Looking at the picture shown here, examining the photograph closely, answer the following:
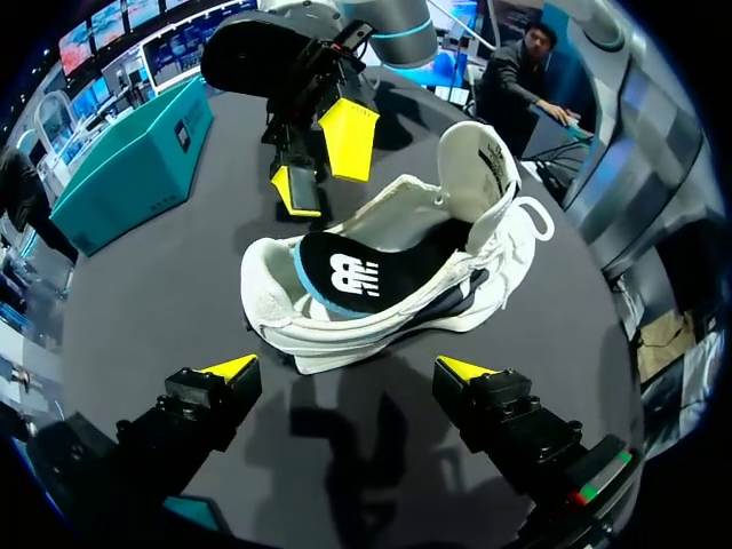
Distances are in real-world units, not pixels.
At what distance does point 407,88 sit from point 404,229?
60.6 cm

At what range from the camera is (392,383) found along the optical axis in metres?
0.20

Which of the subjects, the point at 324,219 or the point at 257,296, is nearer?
the point at 257,296

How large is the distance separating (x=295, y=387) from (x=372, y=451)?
88 mm

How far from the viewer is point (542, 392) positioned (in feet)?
0.59

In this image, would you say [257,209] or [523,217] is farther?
[257,209]

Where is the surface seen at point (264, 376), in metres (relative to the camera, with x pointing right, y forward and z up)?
(-0.085, 0.194, -0.093)

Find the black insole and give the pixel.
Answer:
[342,275]

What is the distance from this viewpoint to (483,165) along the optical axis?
11.8cm

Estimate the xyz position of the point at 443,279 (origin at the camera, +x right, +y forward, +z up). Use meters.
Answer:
(0.045, 0.124, -0.003)

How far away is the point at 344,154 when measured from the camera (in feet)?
0.36

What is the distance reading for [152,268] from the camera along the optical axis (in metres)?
0.24

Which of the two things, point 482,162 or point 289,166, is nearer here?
point 482,162

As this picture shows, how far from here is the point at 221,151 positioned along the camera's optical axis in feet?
1.21

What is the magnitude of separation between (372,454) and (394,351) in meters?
0.10

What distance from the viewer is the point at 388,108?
0.44 meters

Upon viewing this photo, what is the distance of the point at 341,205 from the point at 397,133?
0.21 metres

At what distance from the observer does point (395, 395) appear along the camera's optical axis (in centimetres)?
19.0
